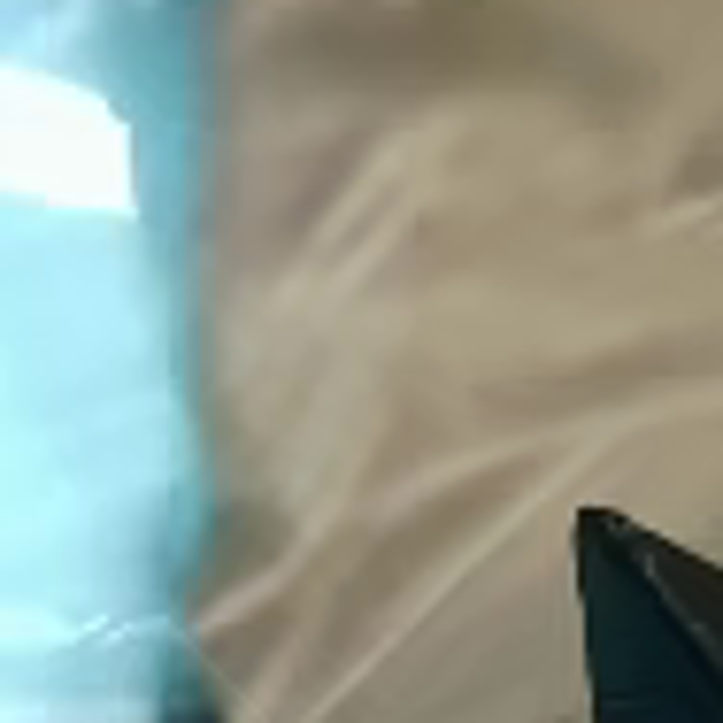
Looking at the surface at (473, 696) and the surface at (557, 296), the one further back is the surface at (473, 696).
Looking through the camera, the surface at (219, 442) is about 10.5 in away.
The range from the camera to the surface at (3, 219) is 8.4 in.
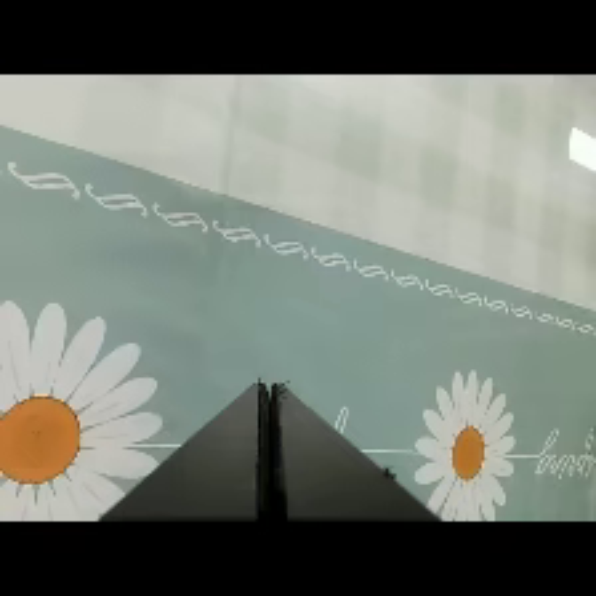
Looking at the surface at (504, 214) and the surface at (83, 379), the one further back is the surface at (504, 214).
Looking through the camera, the surface at (296, 341) is about 14.8 in away.
The range from the camera to the surface at (544, 230) is 21.4 in.
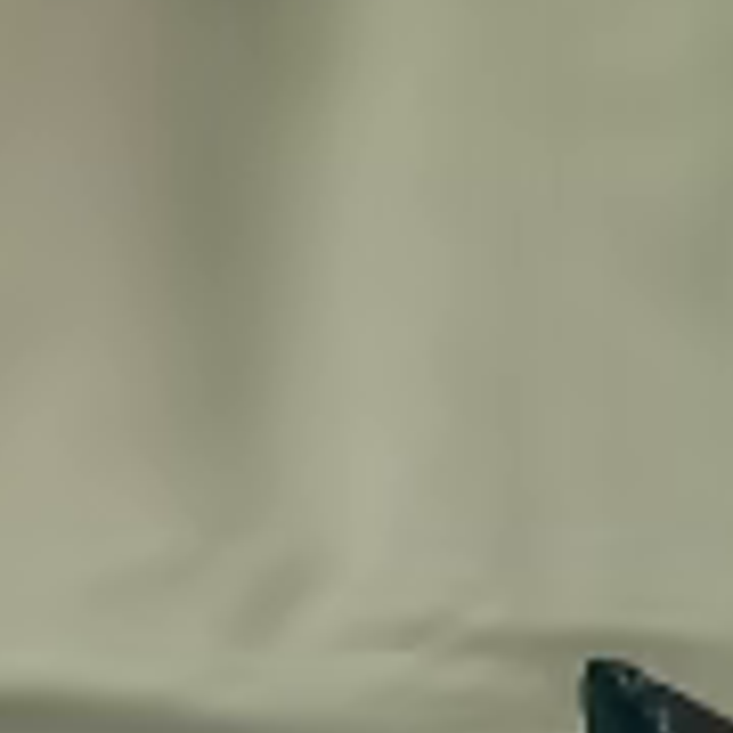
Looking through the camera, the surface at (549, 61) is about 12.3 in away.
The range from the camera to the surface at (240, 614) is 13.0 in.
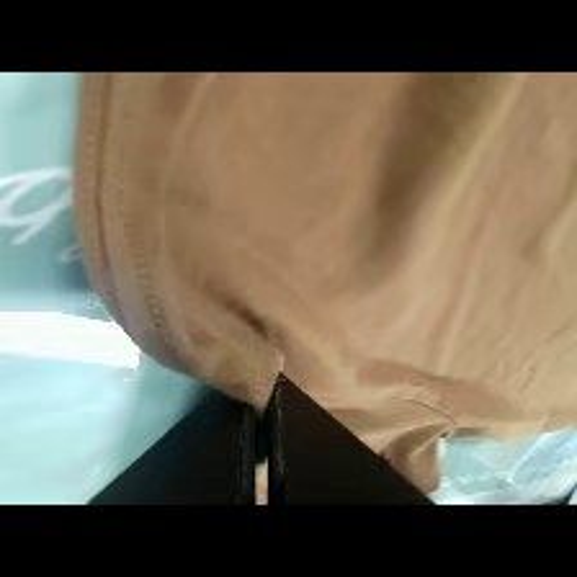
Looking through the camera, the surface at (81, 462) is about 7.3 in away.
The range from the camera to the surface at (81, 418) is 6.9 in.
